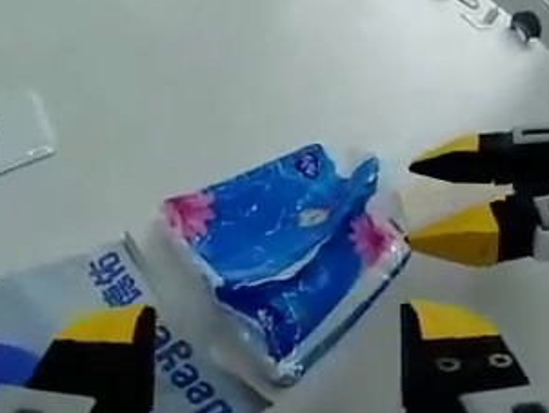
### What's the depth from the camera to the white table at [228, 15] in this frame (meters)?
0.345

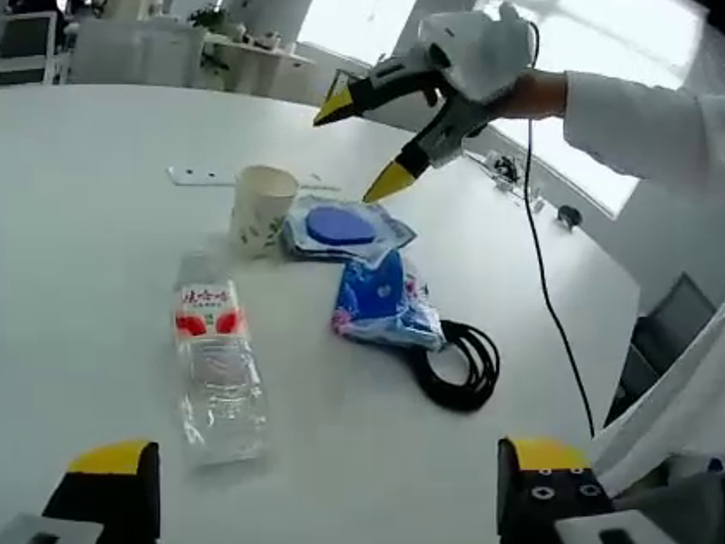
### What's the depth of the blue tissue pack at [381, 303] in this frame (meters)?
0.380

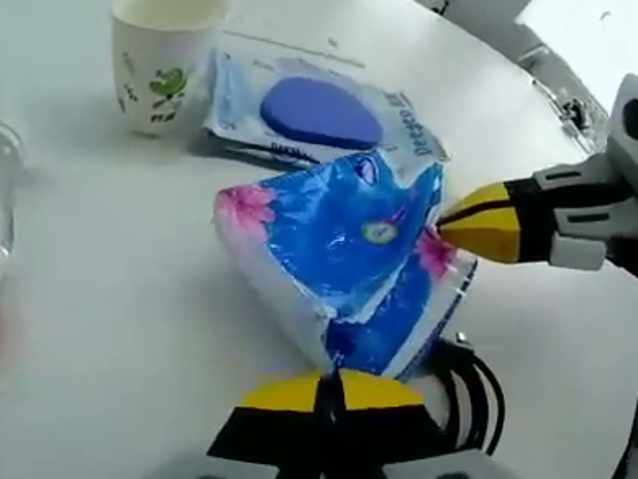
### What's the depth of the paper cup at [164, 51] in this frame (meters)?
0.147

